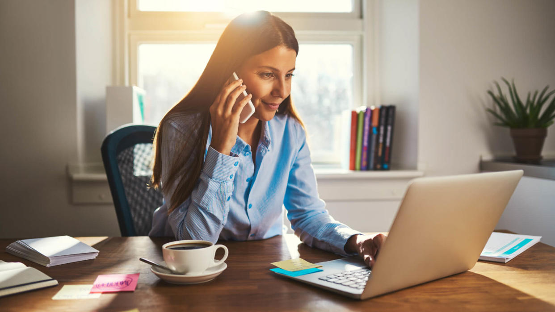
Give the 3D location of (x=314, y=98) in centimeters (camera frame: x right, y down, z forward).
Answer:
(22, -34, 257)

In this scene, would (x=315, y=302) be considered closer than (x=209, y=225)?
Yes

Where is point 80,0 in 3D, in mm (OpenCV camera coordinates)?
(-978, -773, 2150)

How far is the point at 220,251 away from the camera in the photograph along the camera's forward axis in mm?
1065

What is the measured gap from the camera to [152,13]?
96.0 inches

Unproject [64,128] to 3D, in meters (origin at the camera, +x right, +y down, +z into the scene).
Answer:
(-1.05, -0.13, 2.14)

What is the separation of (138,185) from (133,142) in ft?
0.56

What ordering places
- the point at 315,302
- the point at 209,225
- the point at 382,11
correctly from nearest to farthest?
the point at 315,302
the point at 209,225
the point at 382,11

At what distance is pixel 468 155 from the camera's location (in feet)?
7.50

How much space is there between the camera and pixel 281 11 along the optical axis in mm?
2500

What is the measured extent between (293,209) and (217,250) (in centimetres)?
34

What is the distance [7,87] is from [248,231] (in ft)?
5.19

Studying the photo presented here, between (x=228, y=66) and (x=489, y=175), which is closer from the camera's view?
(x=489, y=175)

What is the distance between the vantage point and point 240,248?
107cm

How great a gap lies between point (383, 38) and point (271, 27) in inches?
57.1

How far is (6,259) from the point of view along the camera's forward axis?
972 millimetres

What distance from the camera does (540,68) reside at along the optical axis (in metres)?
2.32

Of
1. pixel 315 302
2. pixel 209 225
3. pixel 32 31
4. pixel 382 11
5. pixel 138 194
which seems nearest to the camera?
pixel 315 302

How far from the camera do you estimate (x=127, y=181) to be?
1564mm

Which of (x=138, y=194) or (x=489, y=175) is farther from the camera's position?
(x=138, y=194)

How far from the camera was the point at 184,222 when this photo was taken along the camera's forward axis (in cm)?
113

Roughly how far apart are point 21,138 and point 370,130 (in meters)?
1.75

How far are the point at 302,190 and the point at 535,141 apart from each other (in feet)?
4.58
